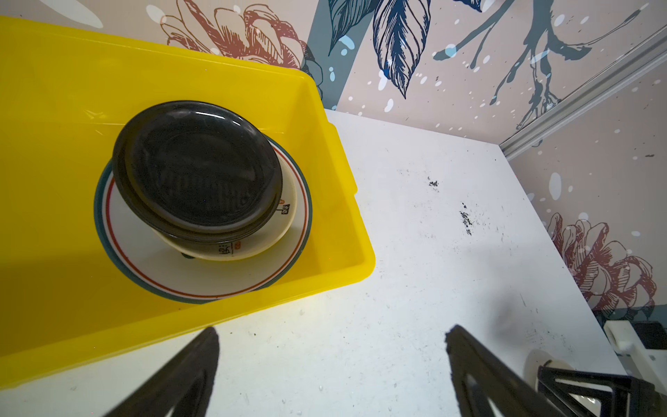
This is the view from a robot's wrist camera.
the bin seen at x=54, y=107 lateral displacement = left: 277 millimeters
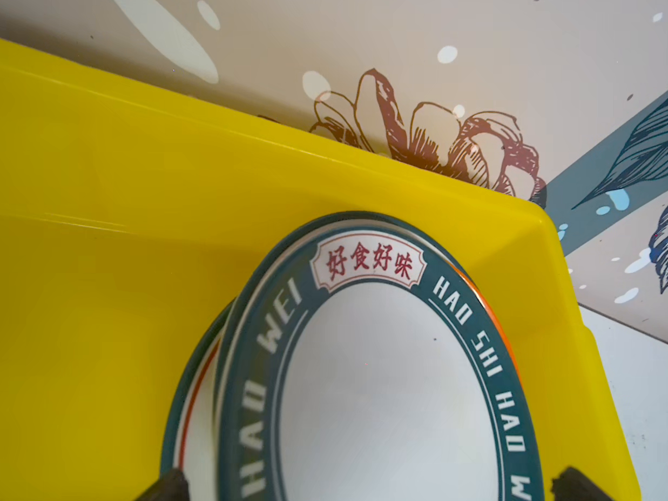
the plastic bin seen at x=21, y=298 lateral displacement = left: 164 millimeters
